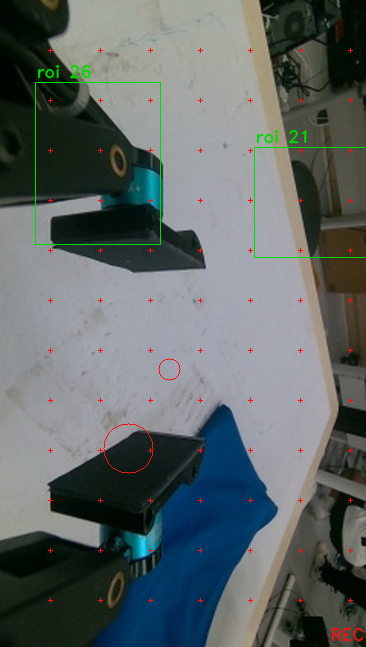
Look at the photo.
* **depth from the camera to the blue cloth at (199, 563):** 0.330 meters
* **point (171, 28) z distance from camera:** 0.247 meters
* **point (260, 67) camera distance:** 0.342 meters
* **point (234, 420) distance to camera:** 0.342 meters
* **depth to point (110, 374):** 0.233 meters
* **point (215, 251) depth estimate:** 0.311 meters
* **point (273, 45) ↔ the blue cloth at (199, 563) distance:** 1.719 meters
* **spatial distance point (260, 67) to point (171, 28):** 0.138 meters
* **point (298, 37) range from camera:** 1.272 meters
